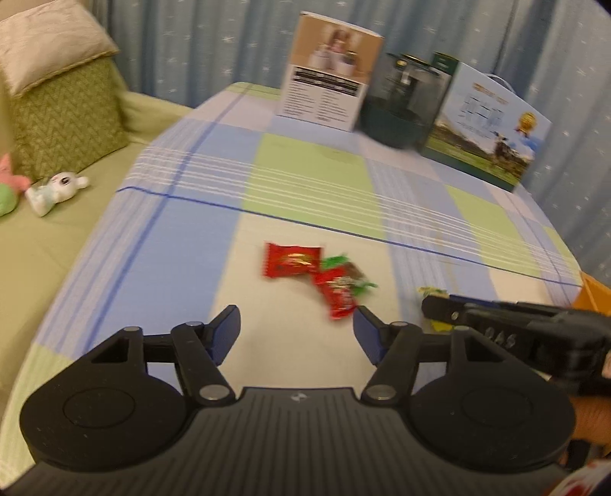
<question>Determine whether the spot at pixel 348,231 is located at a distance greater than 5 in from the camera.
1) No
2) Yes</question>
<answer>2</answer>
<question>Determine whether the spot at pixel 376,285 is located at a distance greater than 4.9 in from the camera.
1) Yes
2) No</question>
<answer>1</answer>
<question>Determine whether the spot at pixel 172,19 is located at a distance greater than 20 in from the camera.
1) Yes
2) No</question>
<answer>1</answer>
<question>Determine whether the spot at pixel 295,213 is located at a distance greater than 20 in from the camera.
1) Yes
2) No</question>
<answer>2</answer>
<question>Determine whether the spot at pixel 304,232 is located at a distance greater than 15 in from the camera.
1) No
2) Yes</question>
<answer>1</answer>
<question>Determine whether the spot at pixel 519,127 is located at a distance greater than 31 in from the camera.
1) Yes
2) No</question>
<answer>2</answer>
